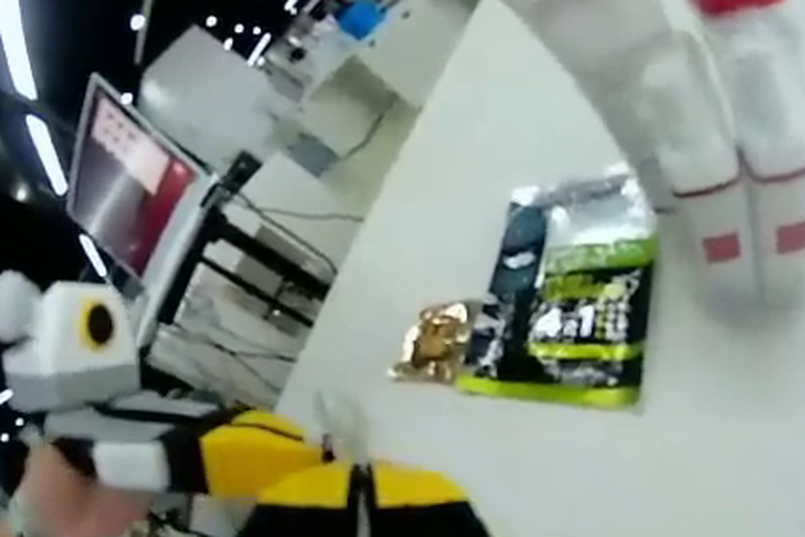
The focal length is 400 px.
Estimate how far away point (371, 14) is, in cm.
246.7
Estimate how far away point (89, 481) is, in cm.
15.8
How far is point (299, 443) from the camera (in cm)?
14.8
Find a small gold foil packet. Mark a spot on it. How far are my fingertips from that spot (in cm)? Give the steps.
Where the fingertips would meet: pixel (397, 448), depth ≈ 12.8 cm
Small gold foil packet: pixel (435, 341), depth ≈ 27.8 cm
Ahead = object depth - fingertip depth = 27.8 - 12.8 = 15.0 cm
Right of the fingertips ≈ 3.9 cm
Down from the fingertips ≈ -1.7 cm
Total distance = sqrt(ahead^2 + right^2 + down^2) = sqrt(15.0^2 + 3.9^2 + (-1.7)^2) = 15.6 cm
